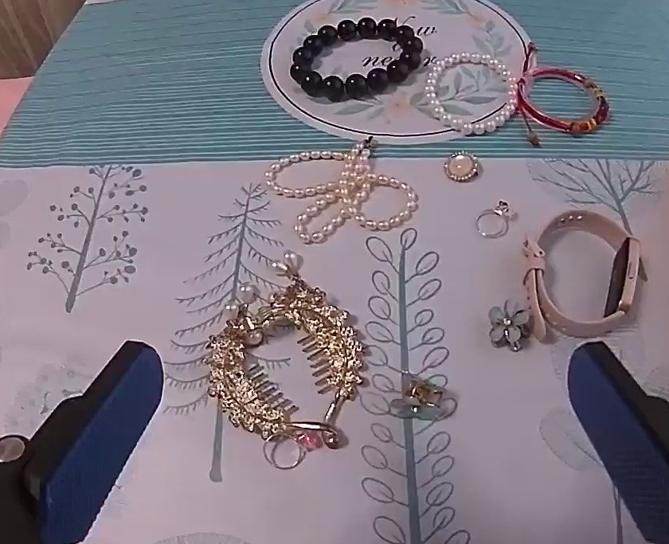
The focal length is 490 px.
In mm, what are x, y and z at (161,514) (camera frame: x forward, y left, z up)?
(195, 79, -114)

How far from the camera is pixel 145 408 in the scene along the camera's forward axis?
10.6 cm

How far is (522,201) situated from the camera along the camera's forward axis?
25.5 cm

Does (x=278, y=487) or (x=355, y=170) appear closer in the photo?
(x=278, y=487)

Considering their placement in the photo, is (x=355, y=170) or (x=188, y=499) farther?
(x=355, y=170)

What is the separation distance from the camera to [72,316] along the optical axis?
0.247 meters

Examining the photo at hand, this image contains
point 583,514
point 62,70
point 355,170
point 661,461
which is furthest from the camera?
point 62,70

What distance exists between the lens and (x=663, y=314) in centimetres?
21.3

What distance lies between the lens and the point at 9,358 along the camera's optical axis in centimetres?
23.7

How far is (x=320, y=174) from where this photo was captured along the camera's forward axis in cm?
27.8

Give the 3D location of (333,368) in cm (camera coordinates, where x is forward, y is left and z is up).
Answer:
(22.2, 0.1, -4.4)

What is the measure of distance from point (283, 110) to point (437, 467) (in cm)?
23.5

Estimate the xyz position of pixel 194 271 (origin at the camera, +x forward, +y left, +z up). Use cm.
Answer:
(25.5, 7.5, -0.1)

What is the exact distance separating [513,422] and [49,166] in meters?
0.335

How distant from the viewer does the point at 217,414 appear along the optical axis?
0.217 m

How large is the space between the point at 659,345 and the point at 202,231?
25.1 cm

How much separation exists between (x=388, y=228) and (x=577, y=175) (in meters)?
0.119

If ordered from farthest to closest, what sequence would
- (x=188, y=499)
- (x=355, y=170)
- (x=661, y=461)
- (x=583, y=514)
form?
(x=355, y=170)
(x=188, y=499)
(x=583, y=514)
(x=661, y=461)

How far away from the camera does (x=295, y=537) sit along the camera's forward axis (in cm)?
18.8

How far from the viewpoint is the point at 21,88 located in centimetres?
56.7

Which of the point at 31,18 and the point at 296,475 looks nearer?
the point at 296,475

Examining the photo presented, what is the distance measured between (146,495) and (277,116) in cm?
23.8

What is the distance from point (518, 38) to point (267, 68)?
195 millimetres
